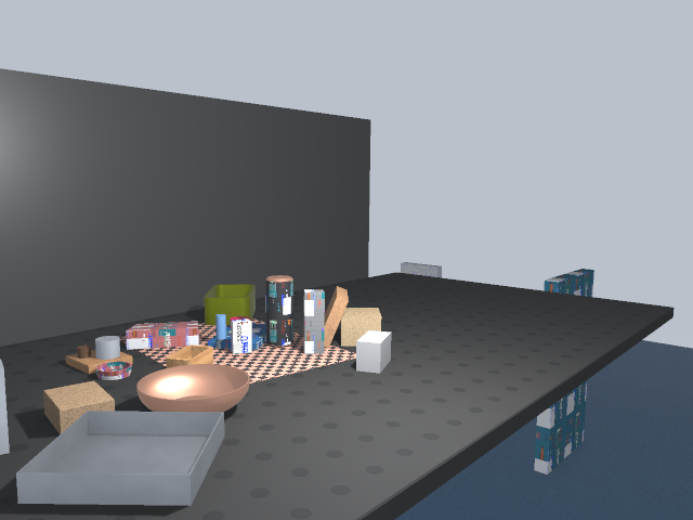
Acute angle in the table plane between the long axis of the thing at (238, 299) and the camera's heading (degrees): 4
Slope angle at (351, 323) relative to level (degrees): 90
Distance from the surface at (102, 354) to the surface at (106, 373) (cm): 7.5
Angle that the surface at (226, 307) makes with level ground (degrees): 90
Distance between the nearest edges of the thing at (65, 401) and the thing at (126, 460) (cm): 1.6
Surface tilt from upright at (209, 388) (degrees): 55
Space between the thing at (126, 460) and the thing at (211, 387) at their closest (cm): 1.2
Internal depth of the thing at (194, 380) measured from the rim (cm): 3.8
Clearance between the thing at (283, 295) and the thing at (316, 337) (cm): 3.4
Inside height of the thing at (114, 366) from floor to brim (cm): 1.1
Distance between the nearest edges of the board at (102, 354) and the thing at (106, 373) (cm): 0.7
